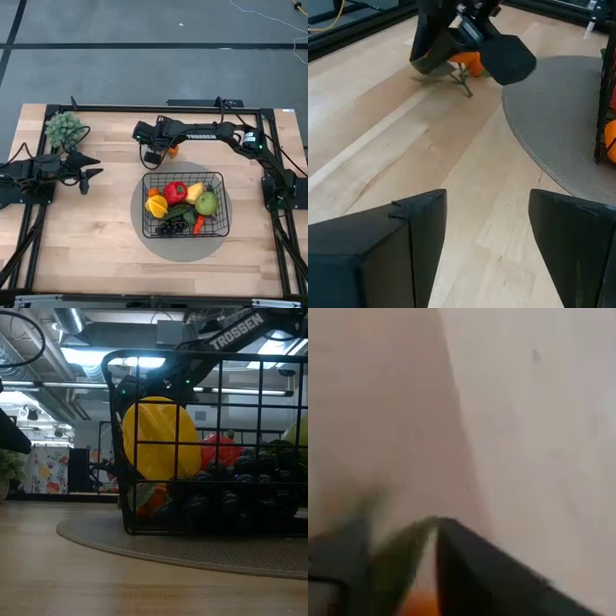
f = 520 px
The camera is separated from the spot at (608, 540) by 17.3 centimeters.
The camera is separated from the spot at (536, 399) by 15.5 centimeters.
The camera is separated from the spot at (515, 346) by 15.0 centimeters.
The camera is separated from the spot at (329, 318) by 11.7 centimeters.
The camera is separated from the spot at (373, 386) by 12.4 centimeters.
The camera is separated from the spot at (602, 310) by 17.1 centimeters.
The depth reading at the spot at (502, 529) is 14.8 centimeters.
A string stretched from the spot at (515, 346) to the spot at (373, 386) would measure 4.6 centimeters.
